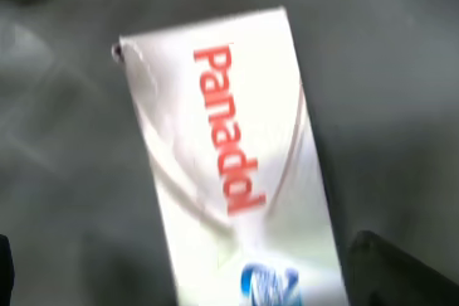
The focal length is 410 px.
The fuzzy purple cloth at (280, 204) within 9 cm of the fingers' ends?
I can't answer that: there isn't a fuzzy purple cloth in the photo.

